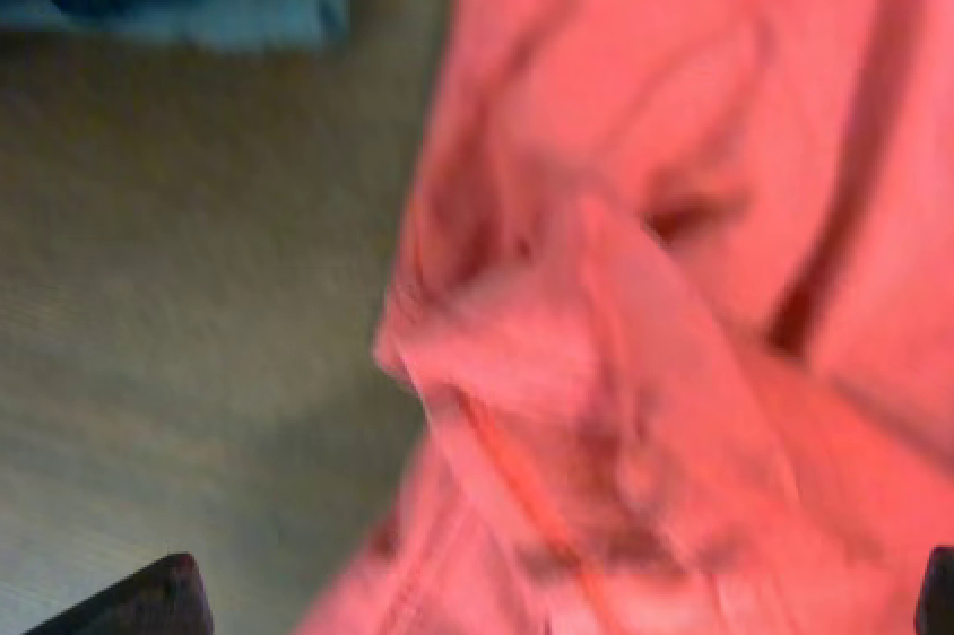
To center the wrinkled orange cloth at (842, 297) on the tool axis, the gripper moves 8.9 cm to the right and 2.2 cm down.
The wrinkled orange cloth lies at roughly 23.6 cm from the camera.
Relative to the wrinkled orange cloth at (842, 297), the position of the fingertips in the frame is lower.
